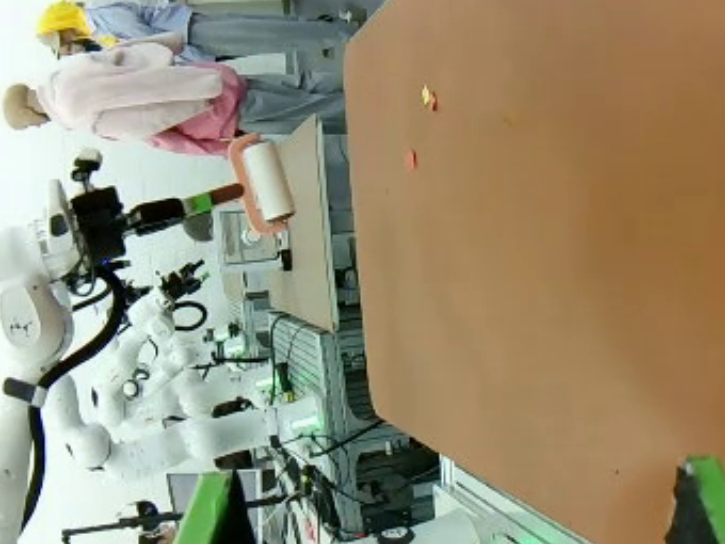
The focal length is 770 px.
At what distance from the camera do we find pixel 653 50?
0.483m

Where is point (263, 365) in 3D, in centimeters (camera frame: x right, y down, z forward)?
(-43.2, 40.0, 330.2)

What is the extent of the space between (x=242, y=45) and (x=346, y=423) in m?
1.907

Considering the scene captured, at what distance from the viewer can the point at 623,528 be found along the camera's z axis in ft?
1.862

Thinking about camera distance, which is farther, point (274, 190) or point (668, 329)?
point (274, 190)

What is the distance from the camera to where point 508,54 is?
2.259ft

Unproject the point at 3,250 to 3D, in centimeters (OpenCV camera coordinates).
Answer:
(-46.2, -2.9, 91.9)

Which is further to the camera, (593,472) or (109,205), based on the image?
(109,205)

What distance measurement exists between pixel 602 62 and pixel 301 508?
2.466 metres

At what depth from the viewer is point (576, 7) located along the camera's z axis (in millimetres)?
566

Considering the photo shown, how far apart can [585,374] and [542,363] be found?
7.2cm

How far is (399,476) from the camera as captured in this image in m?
2.458

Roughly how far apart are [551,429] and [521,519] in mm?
327

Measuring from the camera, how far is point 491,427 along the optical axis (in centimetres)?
80.0

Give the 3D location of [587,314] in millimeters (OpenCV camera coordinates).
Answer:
(180, 34, 600)

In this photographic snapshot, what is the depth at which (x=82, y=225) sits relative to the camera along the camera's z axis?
94.2 cm

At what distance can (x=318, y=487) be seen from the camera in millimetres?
2469

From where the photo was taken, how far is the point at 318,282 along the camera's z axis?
2302 millimetres

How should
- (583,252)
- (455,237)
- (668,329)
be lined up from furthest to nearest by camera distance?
1. (455,237)
2. (583,252)
3. (668,329)

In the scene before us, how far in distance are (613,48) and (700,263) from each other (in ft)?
0.580

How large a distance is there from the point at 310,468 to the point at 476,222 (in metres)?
1.857

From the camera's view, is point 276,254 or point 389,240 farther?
point 276,254

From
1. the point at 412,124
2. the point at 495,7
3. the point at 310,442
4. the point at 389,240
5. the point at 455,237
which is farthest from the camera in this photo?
the point at 310,442
